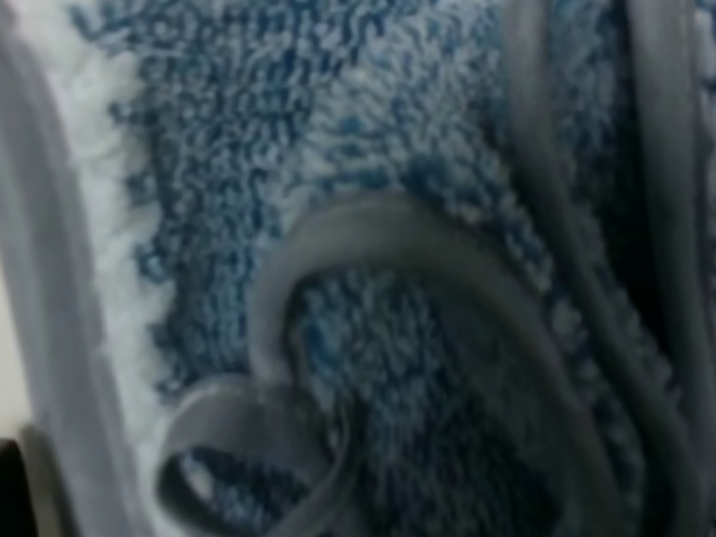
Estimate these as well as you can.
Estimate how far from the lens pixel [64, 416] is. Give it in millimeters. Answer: About 99 mm from the camera.
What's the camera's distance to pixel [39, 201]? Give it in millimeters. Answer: The depth is 92 mm.
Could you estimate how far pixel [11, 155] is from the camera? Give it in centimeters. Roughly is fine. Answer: 9 cm, roughly.
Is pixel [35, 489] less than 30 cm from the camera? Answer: Yes.
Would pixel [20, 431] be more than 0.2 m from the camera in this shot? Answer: No.
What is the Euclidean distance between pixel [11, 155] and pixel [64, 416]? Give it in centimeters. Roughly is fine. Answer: Best guess: 3 cm.
